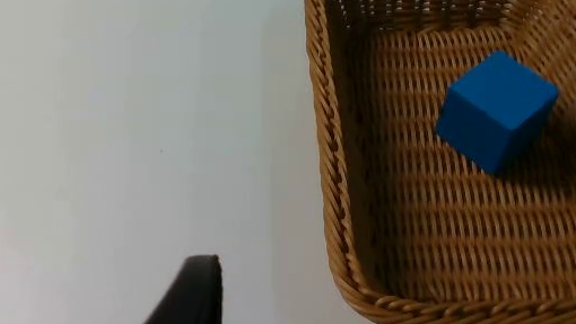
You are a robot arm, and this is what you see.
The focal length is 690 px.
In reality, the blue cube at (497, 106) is 2.6 inches wide.
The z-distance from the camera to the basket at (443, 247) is 16.9 inches.
